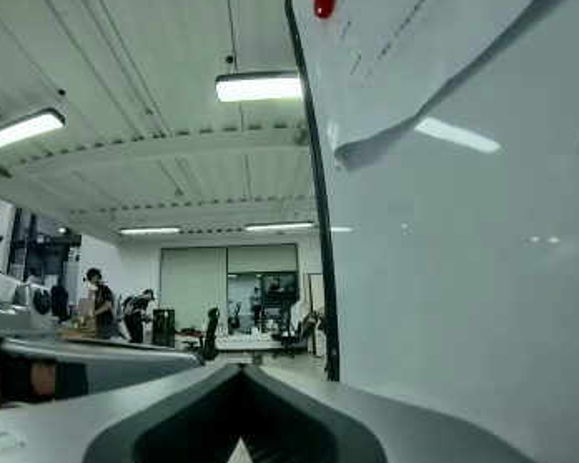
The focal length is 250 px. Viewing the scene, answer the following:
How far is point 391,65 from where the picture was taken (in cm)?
11.6

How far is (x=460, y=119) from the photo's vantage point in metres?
0.082

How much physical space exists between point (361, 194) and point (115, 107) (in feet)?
8.173

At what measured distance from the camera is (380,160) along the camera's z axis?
0.137 m

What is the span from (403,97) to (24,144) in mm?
3538

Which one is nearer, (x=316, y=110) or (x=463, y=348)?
(x=463, y=348)

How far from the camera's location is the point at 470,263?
81 mm

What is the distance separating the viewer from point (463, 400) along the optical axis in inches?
2.93

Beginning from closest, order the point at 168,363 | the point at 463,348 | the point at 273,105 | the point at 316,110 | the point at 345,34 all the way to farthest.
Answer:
the point at 463,348, the point at 168,363, the point at 345,34, the point at 316,110, the point at 273,105

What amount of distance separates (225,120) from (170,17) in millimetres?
1109

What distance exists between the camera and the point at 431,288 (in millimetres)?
99

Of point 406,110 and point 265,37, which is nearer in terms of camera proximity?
point 406,110

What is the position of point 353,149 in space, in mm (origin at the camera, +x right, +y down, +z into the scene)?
(44, -56, 168)

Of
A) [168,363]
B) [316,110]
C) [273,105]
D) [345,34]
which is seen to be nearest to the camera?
[168,363]

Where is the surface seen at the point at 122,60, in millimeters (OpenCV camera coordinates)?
(-1151, -1258, 1367)

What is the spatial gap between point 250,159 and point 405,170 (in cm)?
296.5

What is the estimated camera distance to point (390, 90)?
0.396 feet

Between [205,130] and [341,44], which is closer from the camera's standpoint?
[341,44]

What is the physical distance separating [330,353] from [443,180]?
6.45 inches

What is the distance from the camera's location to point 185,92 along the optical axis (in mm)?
1819

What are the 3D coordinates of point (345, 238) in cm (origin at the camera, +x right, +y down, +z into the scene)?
(4.1, 0.5, 18.4)

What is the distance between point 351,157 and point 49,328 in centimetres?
24.7

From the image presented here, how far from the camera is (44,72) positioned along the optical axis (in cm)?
118.5
